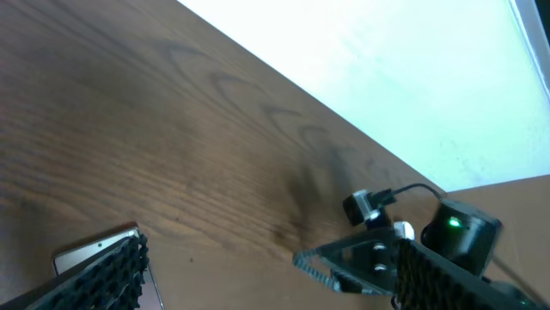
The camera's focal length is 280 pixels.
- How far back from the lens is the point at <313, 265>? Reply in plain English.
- Relative to the camera, the point at <313, 265> sits at a depth of 38.9 cm.
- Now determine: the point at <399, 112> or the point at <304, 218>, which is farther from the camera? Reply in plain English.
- For the point at <399, 112> versus the point at <304, 218>, the deeper object is the point at <399, 112>.
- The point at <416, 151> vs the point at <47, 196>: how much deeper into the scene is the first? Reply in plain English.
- Seen from the camera, the point at <416, 151> lies further off than the point at <47, 196> by about 54.4 cm.
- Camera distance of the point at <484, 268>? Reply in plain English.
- The depth of the point at <484, 268> is 31.2 cm.
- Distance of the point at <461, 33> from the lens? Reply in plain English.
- The camera sees the point at <461, 33> at a depth of 45.3 cm.
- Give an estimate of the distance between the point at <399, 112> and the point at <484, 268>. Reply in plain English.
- The point at <399, 112> and the point at <484, 268> sit about 41.7 cm from each other.
